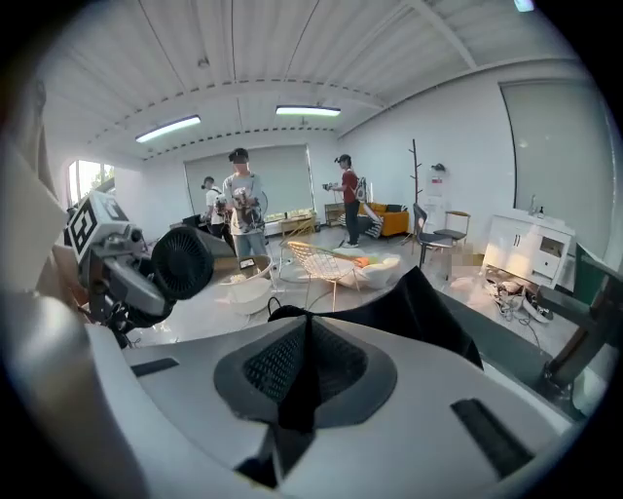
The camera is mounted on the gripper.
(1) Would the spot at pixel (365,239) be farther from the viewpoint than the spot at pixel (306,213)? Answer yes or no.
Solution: No
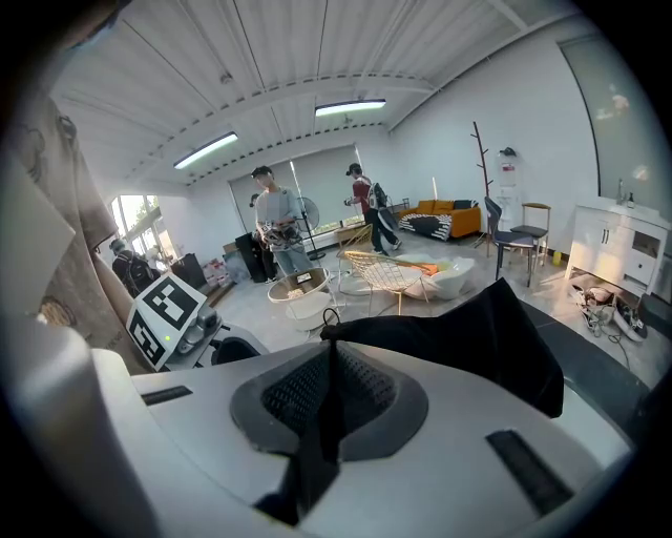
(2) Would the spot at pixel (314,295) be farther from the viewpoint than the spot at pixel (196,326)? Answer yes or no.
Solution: Yes
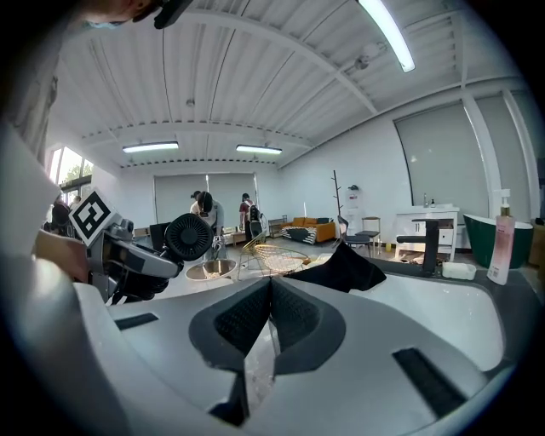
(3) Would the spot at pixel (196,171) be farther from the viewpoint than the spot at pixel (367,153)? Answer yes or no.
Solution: Yes
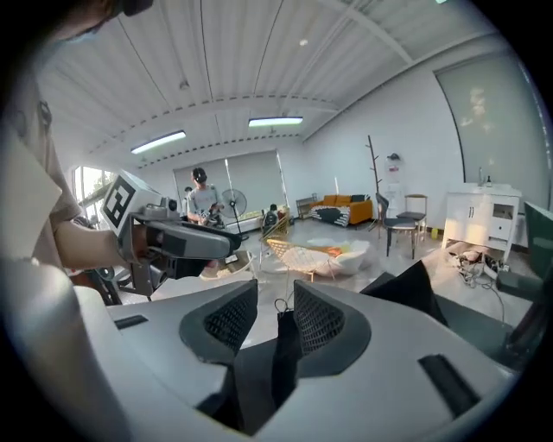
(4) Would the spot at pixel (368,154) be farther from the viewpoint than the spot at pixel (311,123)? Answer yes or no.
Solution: No
